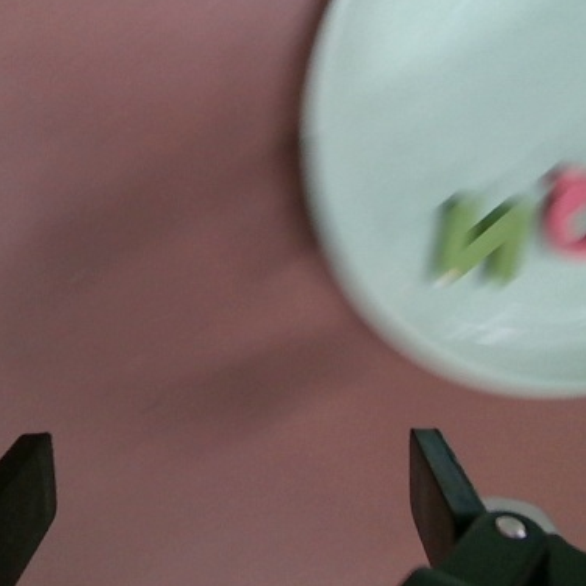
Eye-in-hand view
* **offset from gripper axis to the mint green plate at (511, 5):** right: 9.0 cm; up: 12.6 cm
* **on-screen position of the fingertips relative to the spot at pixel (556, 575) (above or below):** above
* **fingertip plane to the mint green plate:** 4.8 cm
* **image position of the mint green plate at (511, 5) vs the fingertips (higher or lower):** higher
